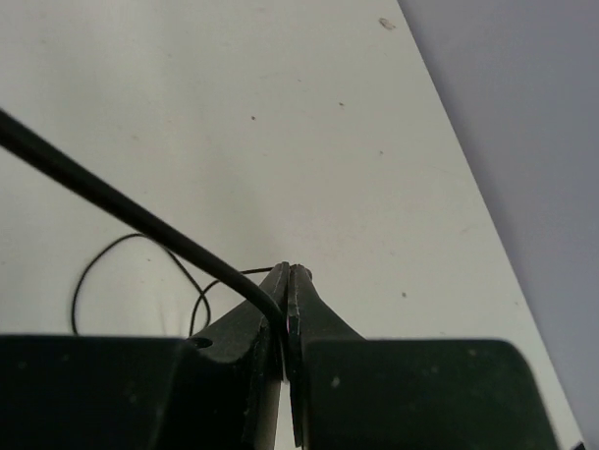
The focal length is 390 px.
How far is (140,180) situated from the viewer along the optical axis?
416 mm

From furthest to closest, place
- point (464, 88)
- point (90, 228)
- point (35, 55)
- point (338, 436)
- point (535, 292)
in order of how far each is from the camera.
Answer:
point (464, 88), point (535, 292), point (35, 55), point (90, 228), point (338, 436)

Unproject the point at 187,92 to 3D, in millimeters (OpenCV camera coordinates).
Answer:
(-137, -161, 473)

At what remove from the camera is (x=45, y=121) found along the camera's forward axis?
15.72 inches

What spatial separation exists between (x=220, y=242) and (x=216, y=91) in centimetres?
19.9

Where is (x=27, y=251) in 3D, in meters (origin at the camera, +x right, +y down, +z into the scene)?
(-0.251, 0.024, 0.354)

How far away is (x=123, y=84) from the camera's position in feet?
1.461

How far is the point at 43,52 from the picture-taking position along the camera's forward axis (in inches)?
16.64

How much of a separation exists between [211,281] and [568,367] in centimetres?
53.0

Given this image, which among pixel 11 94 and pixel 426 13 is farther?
pixel 426 13

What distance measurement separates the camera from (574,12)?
1.549 ft

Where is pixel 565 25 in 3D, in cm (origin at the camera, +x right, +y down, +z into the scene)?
(33.8, -25.4, 48.3)

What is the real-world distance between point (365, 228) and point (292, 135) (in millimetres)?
157

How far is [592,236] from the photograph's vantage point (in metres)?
0.494

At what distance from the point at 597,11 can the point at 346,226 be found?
0.392 m

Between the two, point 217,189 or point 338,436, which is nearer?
point 338,436

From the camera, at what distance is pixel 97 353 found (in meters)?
0.035

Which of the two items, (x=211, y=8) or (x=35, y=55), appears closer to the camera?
(x=35, y=55)

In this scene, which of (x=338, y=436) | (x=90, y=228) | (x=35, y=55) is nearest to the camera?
(x=338, y=436)

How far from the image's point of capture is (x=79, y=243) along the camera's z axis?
0.373 meters

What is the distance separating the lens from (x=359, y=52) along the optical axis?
2.019 feet

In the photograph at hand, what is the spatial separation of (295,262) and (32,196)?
27.4 centimetres

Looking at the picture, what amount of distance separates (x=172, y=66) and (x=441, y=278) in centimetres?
44.7
